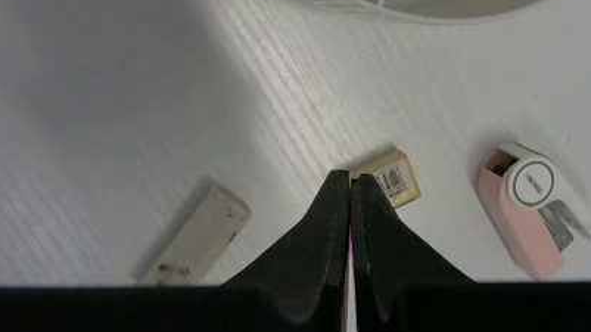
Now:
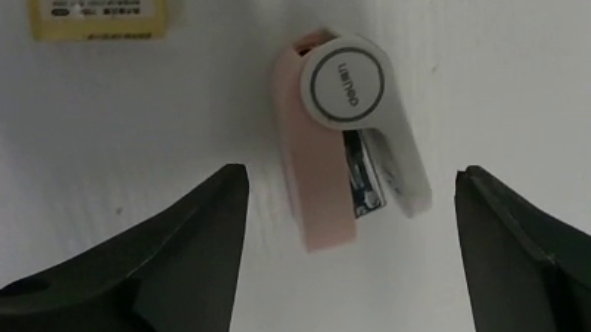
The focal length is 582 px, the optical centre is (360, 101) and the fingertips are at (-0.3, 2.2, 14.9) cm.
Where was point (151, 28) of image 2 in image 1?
[414, 194]
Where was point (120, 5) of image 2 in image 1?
[396, 189]
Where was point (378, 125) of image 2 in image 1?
[556, 197]
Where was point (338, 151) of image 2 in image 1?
[539, 221]
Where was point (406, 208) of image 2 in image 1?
[585, 235]
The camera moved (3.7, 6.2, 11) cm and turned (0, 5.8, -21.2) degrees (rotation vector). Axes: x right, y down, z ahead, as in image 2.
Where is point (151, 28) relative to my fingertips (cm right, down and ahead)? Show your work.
Same point in image 1: (414, 194)
Lens distortion: small
Corrected for the turn = (414, 194) rotated by (0, -5.8, 21.2) degrees = (319, 196)
Disparity in x = 319 - 151 = 168 px
Pixels from centre = 319 - 360 = -41 px
Depth = (focal length * move right - pixels from centre * move ahead) / disparity = (582 * 3.7 - (-41) * 11) / 168 = (2153.4 - (-451)) / 168 = 2604.4 / 168 = 15.5 cm
Right of the camera = (x - centre x) * depth / focal length = (151 - 360) * 15.5 / 582 = -5.6 cm
Down from the camera = (y - centre y) * depth / focal length = (28 - 101) * 15.5 / 582 = -1.9 cm
Offset = (right, down, depth) - fingertips = (-5.6, -1.9, 15.5) - (-0.3, 2.2, 14.9) = (-5.3, -4.1, 0.6) cm
Would closing now pinch that exact spot? no
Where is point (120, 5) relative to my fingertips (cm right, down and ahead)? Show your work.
Same point in image 1: (396, 189)
Lens distortion: small
Corrected for the turn = (396, 189) rotated by (0, -5.8, 21.2) degrees = (304, 185)
Disparity in x = 304 - 120 = 184 px
Pixels from centre = 304 - 360 = -56 px
Depth = (focal length * move right - pixels from centre * move ahead) / disparity = (582 * 3.7 - (-56) * 11) / 184 = (2153.4 - (-616)) / 184 = 2769.4 / 184 = 15.1 cm
Right of the camera = (x - centre x) * depth / focal length = (120 - 360) * 15.1 / 582 = -6.2 cm
Down from the camera = (y - centre y) * depth / focal length = (5 - 101) * 15.1 / 582 = -2.5 cm
Offset = (right, down, depth) - fingertips = (-6.2, -2.5, 15.1) - (-0.3, 2.2, 14.9) = (-5.9, -4.7, 0.2) cm
Would closing now pinch that exact spot? no
